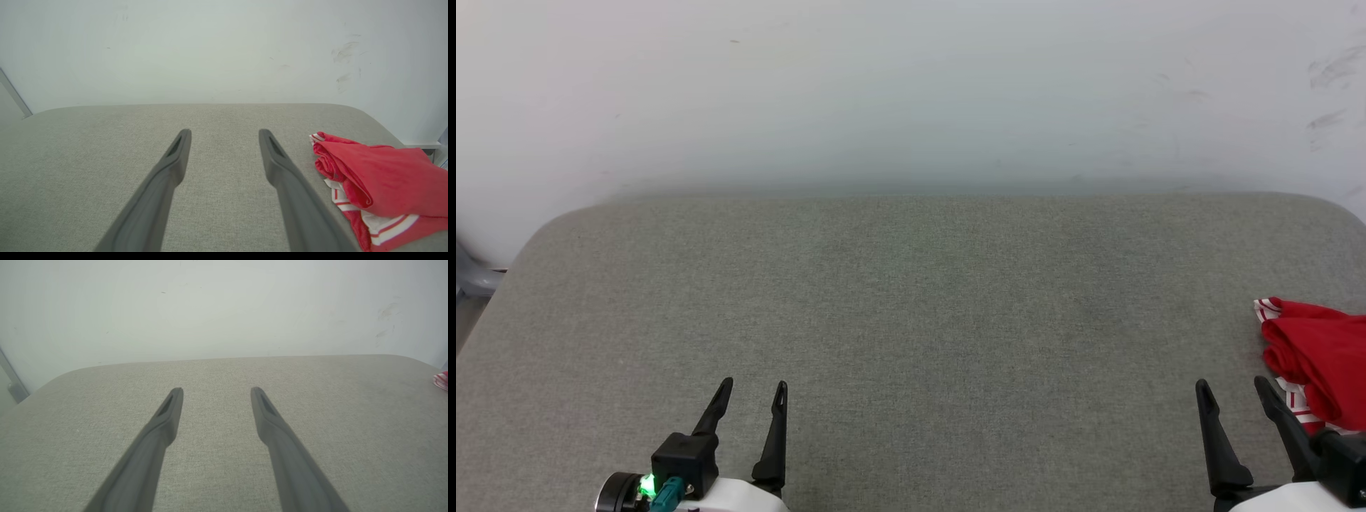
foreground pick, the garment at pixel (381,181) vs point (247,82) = the garment at pixel (381,181)
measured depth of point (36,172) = 304 millimetres
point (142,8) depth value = 552 millimetres
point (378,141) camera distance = 341 millimetres
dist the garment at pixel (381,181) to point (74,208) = 433 millimetres
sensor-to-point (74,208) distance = 244 millimetres
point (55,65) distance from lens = 692 millimetres
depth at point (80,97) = 762 millimetres
